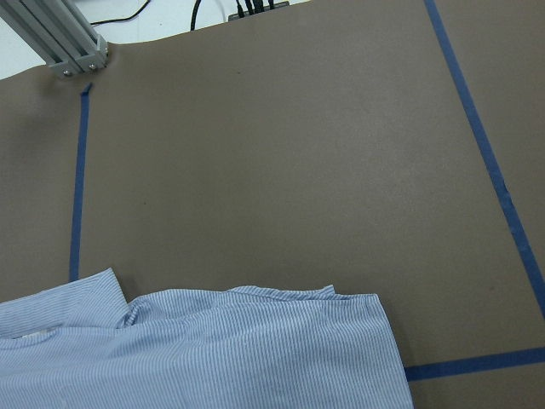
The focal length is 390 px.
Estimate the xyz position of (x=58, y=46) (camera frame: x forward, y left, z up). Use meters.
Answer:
(0.434, 0.238, 0.173)

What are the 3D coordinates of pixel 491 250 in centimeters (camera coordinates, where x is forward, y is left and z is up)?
(31.8, -17.6, -3.8)

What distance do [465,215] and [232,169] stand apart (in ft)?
0.705

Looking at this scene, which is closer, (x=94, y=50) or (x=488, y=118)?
(x=488, y=118)

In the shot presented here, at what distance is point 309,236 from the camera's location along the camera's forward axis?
0.349 m

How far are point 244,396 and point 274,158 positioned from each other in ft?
0.694

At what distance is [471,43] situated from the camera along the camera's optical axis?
39.4cm

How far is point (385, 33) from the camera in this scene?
1.371 ft

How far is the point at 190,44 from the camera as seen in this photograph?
1.518 ft

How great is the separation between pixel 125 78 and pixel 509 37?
0.414 metres

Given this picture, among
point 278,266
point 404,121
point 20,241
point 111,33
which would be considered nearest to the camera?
point 278,266

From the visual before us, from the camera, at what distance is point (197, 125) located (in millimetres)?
417

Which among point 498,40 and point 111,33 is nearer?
point 498,40

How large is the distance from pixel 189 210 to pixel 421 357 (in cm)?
23.7

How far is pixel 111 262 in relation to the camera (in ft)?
1.231

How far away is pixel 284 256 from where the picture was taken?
1.137ft

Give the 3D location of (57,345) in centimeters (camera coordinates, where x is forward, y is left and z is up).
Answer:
(34.7, 19.1, -12.6)

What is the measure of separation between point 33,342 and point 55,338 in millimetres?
23

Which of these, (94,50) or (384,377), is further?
(94,50)

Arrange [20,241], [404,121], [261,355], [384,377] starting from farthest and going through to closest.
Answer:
[20,241] > [404,121] > [261,355] > [384,377]

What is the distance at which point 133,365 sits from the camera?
328mm

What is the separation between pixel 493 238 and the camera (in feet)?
1.053

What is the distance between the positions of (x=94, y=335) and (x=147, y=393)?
2.79 inches
